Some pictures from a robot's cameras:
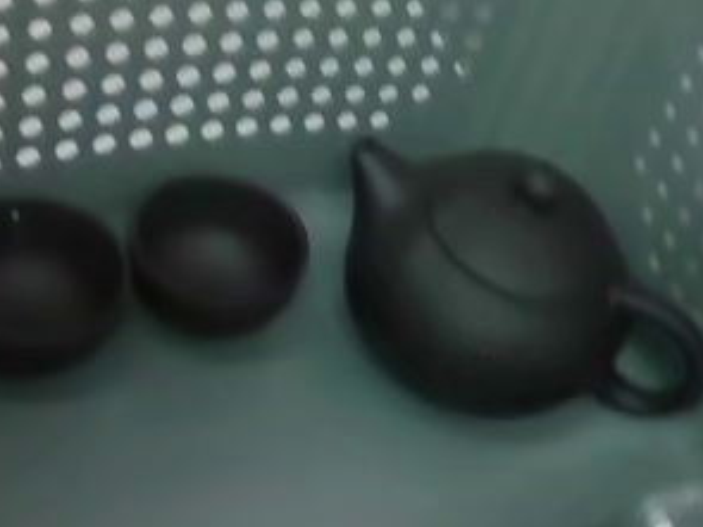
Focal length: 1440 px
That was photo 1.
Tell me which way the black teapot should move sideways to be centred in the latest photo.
left
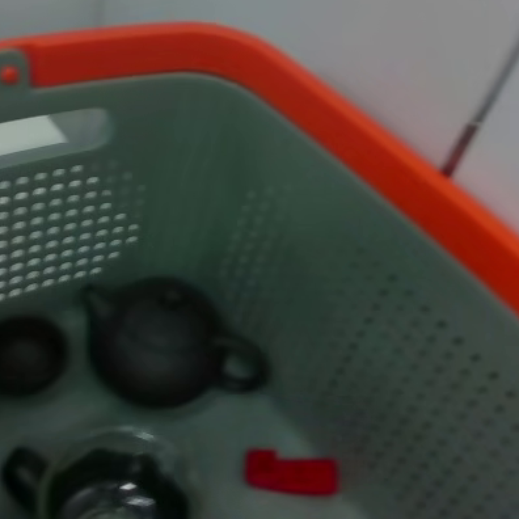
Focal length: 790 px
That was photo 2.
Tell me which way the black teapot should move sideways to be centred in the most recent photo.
right
